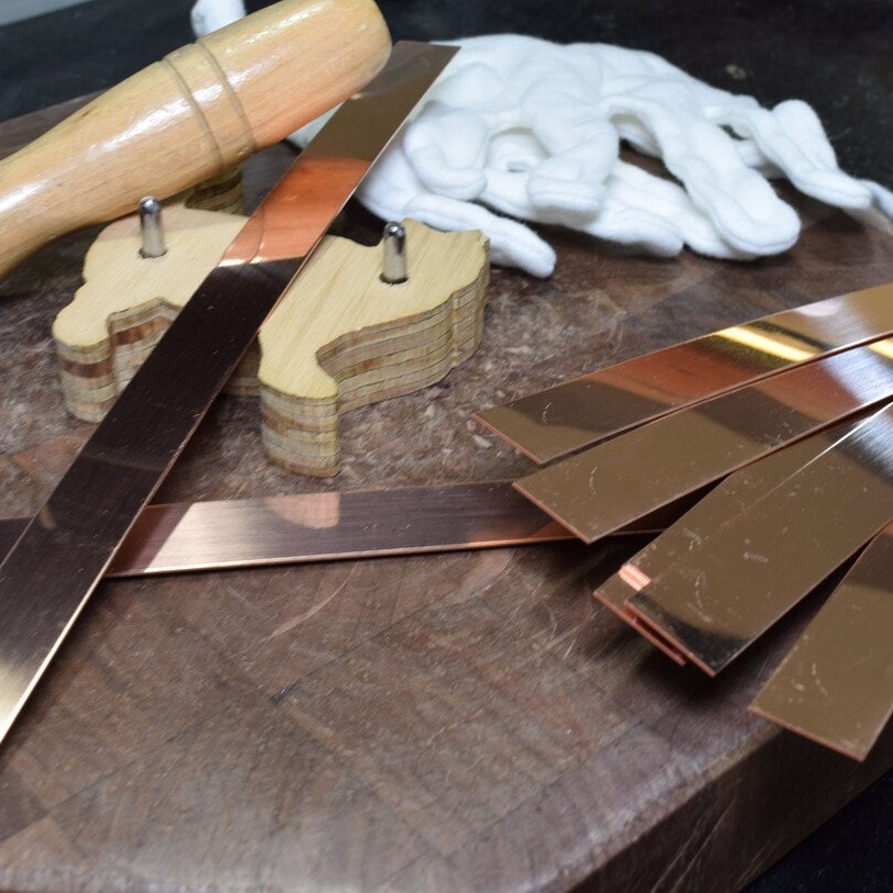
Operator: What's the biggest dimension of the layered plywood shape located at <301, 336>? No need to be exact.
Robot: 10 centimetres.
Operator: Camera-to-layered plywood shape located at <301, 336> range? No need to be exact.
Robot: 48 centimetres.
